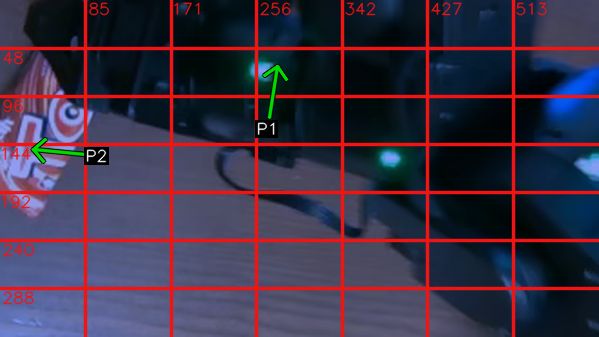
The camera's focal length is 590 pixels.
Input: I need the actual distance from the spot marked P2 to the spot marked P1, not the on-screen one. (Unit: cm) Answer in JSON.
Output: {"result_cm": 16}
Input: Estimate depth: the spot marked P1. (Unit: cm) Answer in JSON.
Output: {"result_cm": 22}
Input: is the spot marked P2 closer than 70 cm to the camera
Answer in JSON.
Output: {"result": true}
